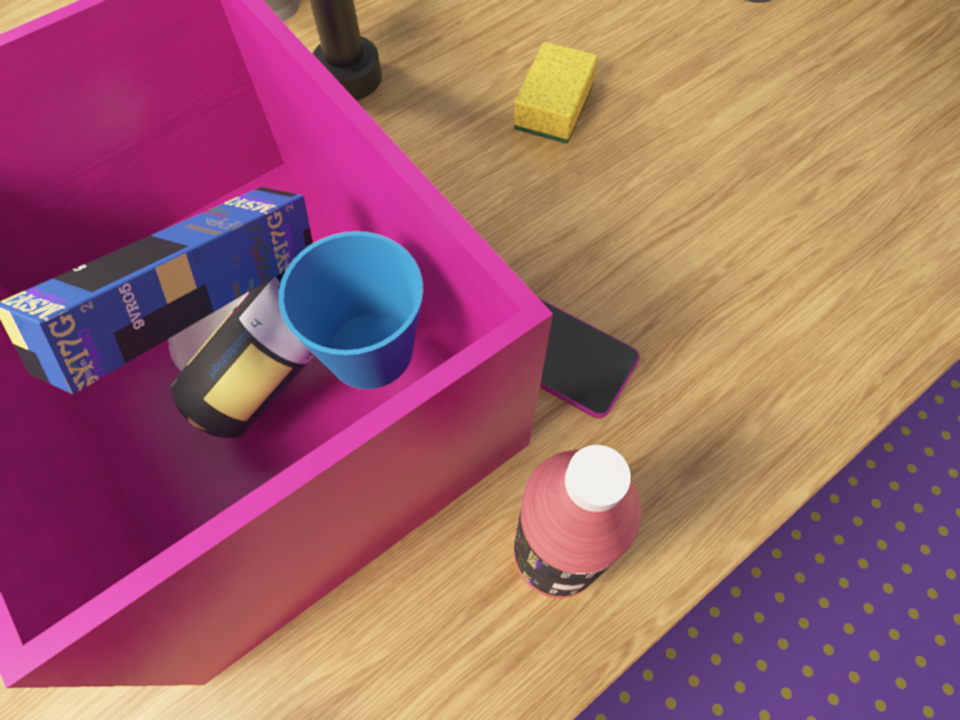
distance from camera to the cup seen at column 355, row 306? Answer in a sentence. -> It's about 485 mm away.
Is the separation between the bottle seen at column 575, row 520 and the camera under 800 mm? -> yes
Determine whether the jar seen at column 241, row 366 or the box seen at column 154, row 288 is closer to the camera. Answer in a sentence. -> The box is nearer the lens.
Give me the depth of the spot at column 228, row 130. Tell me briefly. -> 616 mm or so.
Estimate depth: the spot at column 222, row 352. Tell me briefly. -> Approximately 480 mm.
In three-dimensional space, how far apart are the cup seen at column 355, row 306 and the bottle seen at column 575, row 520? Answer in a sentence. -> I'd say 232 mm.
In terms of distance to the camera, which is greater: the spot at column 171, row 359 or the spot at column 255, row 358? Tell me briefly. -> The spot at column 171, row 359, by depth.
